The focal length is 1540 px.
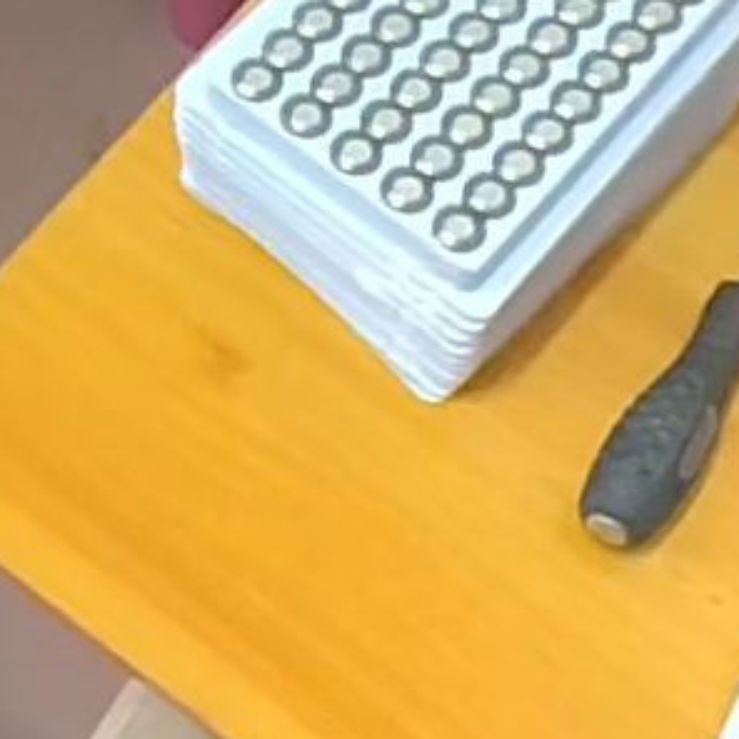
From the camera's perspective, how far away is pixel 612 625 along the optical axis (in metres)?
0.38

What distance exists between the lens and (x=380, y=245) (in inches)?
14.36

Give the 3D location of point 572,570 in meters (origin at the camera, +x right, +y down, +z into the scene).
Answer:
(0.050, 0.050, 0.387)

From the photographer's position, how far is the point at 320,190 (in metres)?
0.36

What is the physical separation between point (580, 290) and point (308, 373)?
2.97 inches

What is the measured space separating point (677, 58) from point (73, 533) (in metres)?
0.19

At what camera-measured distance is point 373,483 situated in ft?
1.29

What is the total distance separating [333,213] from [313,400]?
0.185 feet

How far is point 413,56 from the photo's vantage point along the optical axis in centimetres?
37.4

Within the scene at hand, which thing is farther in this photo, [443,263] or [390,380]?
[390,380]

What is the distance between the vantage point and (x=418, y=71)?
1.224 feet

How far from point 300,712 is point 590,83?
0.542ft

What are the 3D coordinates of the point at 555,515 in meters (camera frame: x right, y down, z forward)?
(0.046, 0.037, 0.391)

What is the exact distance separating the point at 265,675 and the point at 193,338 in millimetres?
92

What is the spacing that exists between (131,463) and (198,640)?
49 mm

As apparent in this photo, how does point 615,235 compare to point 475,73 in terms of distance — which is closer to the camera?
point 475,73

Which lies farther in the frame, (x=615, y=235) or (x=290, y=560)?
(x=615, y=235)

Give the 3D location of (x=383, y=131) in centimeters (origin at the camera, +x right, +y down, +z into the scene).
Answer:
(0.3, -5.6, 36.5)

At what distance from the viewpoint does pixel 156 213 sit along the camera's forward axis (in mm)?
410

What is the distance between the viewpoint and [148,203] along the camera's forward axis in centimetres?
41.0

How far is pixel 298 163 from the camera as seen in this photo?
36.4 cm
